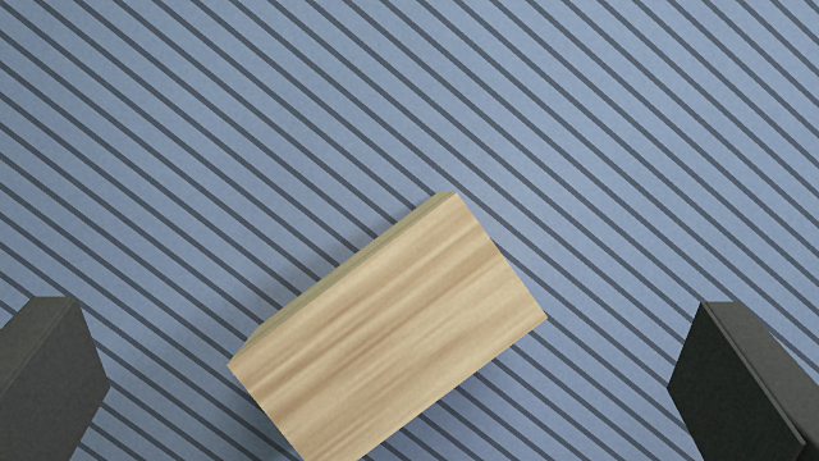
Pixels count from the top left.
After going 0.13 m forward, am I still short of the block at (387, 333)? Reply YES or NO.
NO
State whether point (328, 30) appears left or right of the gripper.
Left for point (328, 30).
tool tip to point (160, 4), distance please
The fingertips are 0.191 m from point (160, 4).
